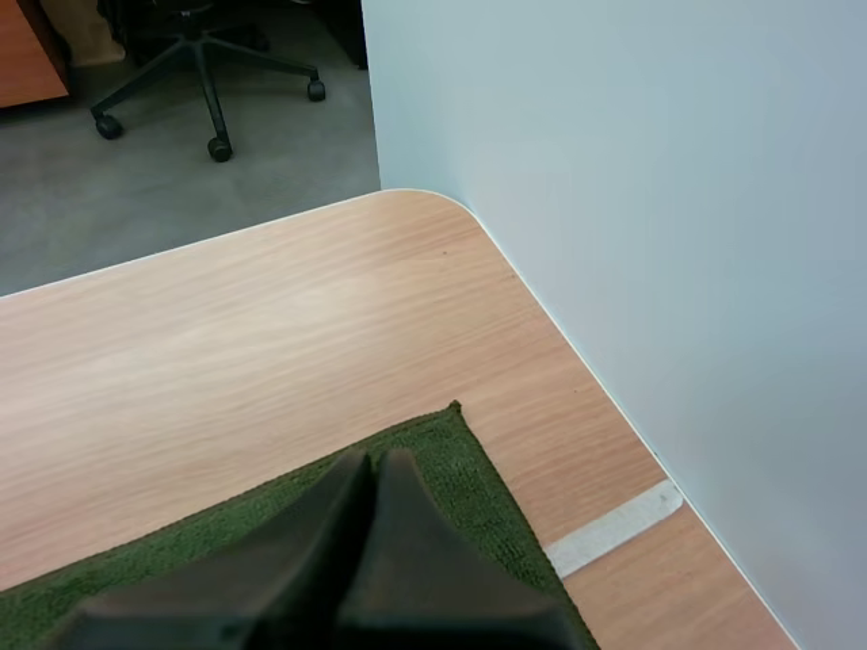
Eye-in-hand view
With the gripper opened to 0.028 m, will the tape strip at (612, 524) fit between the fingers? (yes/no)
yes
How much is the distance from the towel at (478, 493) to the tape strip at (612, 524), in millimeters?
52 mm
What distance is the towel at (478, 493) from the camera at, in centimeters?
20.2 cm
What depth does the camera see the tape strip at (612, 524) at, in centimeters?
19.8 cm
